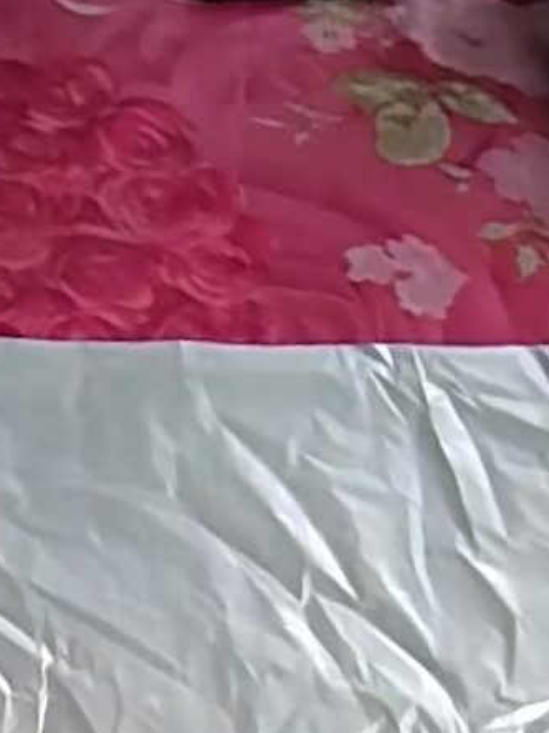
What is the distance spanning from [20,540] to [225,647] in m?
0.094

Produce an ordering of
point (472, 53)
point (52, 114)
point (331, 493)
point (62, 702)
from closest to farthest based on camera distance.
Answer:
point (62, 702), point (331, 493), point (52, 114), point (472, 53)

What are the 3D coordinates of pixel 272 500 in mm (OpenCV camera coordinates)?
(-1, 57, 484)

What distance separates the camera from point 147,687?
0.419 meters

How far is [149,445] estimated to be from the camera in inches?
19.16

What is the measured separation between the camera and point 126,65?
678mm

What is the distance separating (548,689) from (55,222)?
12.82 inches

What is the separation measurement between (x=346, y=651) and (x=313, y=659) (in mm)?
14

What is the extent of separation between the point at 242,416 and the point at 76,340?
0.090 meters

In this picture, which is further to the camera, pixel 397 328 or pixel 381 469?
pixel 397 328

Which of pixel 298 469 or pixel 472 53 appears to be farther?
pixel 472 53

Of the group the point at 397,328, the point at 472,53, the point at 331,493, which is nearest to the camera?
the point at 331,493

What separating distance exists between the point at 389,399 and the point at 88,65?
293 millimetres

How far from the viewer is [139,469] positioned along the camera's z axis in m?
0.480

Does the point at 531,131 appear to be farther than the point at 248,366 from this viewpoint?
Yes

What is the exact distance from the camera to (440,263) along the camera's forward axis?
605 mm

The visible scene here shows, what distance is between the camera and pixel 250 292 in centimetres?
57.3

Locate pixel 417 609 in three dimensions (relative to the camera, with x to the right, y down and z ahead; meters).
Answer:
(0.057, 0.097, 0.461)

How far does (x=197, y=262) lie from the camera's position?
577mm

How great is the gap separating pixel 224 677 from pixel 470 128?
15.46 inches

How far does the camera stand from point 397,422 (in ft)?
1.723

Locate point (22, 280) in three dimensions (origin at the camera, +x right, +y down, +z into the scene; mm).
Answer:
(-127, -43, 556)

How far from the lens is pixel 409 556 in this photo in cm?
48.0
